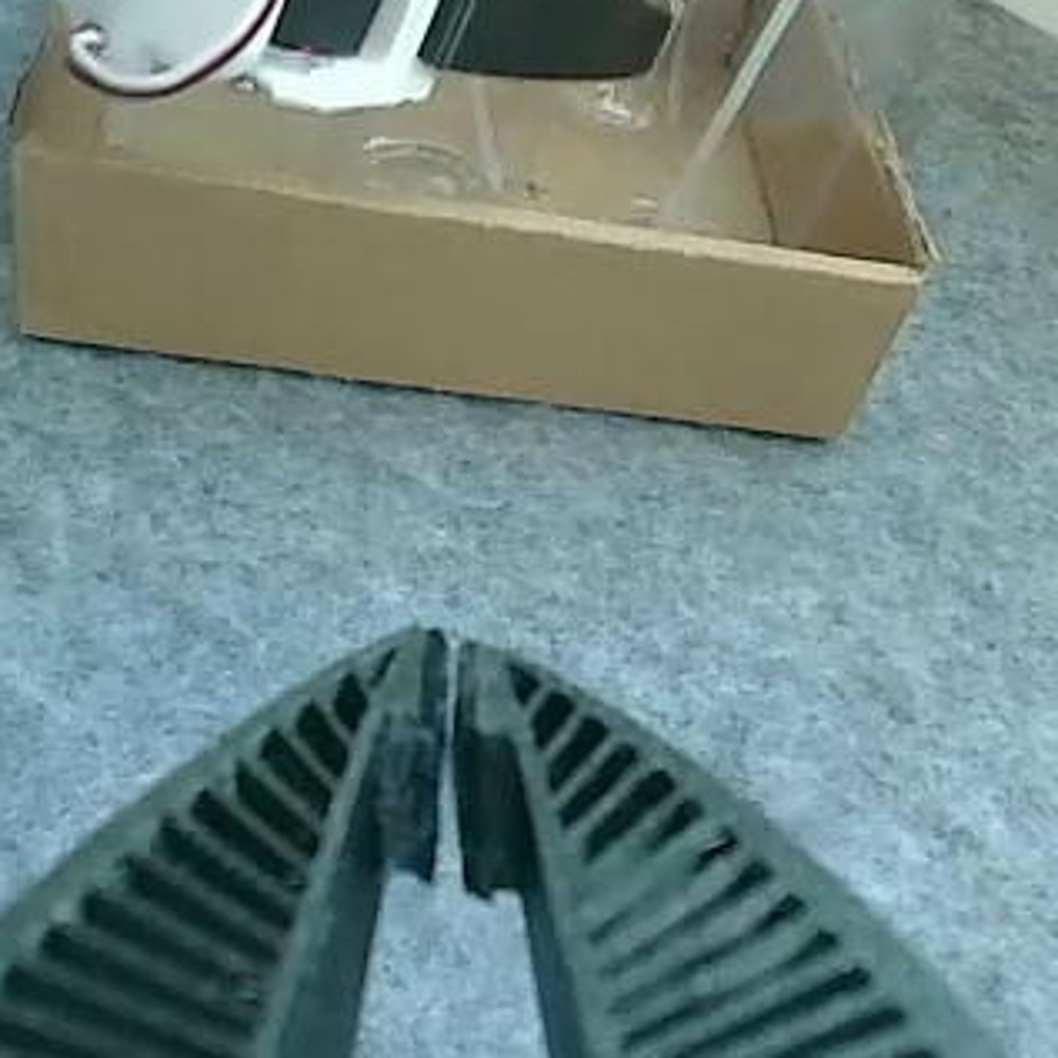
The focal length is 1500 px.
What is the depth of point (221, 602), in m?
0.227
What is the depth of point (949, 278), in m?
0.338
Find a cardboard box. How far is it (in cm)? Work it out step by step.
Pixel: (215, 225)
Edge pixels: (17, 253), (915, 218)
Apparent size = √((915 - 17)² + (253 - 218)²) = 899 px
Actual size ≈ 15.4 cm
Distance = focal length · actual size / apparent size = 1500 · 15.4 / 899 = 25.7 cm
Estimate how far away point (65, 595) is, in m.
0.221
